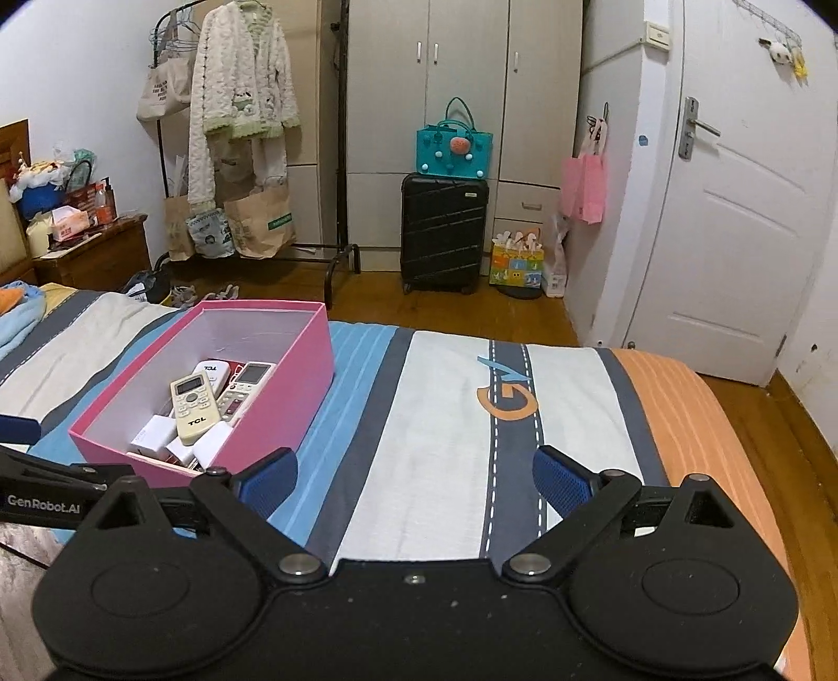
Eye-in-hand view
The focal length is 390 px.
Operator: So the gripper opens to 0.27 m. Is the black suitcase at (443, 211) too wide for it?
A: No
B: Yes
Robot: B
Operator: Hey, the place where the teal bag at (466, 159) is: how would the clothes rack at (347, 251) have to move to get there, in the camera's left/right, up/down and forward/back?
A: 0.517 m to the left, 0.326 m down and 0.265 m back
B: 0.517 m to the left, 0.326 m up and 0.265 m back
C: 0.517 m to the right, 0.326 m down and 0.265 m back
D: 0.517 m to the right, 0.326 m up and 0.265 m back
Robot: D
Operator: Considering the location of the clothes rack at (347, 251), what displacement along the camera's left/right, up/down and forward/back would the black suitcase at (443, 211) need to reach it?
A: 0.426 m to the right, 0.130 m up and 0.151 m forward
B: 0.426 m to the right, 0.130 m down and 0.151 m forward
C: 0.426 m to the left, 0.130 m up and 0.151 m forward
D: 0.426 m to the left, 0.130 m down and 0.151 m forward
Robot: D
